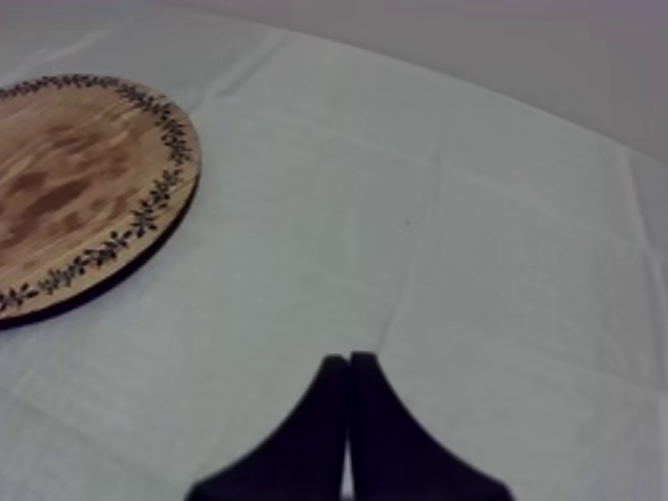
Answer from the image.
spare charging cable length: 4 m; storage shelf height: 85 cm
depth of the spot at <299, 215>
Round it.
38 cm
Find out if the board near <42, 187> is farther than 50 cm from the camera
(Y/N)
N
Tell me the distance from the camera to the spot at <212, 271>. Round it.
33 cm
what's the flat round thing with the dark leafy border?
a round wooden board
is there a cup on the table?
no, there isn't
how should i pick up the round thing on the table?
slide it to the table's edge or lift one side first, then grip it firmly by the rim.
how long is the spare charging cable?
4 m
